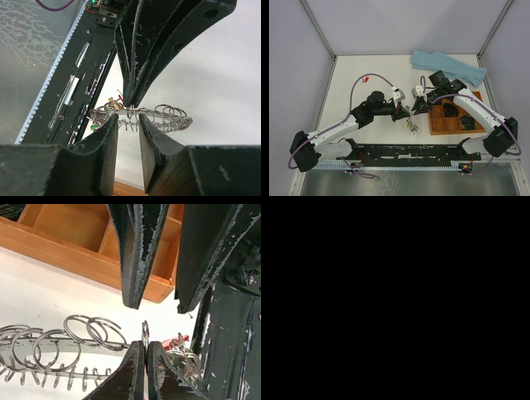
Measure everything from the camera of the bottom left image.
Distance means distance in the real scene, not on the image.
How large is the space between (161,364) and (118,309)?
25.2 cm

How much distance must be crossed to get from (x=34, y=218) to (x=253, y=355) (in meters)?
0.310

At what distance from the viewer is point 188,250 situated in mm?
131

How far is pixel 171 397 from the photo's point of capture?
0.081 m

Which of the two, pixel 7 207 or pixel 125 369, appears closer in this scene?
pixel 125 369

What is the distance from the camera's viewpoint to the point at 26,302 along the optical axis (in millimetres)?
337

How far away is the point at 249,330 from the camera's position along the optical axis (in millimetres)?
397

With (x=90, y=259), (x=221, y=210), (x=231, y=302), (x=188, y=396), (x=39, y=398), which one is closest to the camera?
(x=188, y=396)

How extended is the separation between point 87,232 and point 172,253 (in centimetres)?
10.6

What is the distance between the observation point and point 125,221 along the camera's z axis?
0.421 ft

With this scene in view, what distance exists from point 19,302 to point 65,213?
0.125 meters

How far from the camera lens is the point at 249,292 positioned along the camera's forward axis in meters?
0.415

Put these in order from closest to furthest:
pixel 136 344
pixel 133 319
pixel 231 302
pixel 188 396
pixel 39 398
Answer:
1. pixel 188 396
2. pixel 136 344
3. pixel 39 398
4. pixel 133 319
5. pixel 231 302

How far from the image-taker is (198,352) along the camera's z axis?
369 millimetres

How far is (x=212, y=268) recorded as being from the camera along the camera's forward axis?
11.9 centimetres

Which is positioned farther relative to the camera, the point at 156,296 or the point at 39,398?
the point at 156,296

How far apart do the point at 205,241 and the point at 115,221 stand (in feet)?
0.130

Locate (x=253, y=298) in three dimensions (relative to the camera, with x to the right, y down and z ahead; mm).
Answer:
(168, -5, 418)

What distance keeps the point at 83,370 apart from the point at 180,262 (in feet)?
0.696

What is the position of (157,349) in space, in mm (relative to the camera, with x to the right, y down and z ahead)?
(11, 20, 131)

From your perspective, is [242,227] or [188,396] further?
[242,227]

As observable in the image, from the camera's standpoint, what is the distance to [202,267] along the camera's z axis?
0.119 m

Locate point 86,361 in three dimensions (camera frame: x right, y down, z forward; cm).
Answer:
(-4.6, 6.2, 33.1)
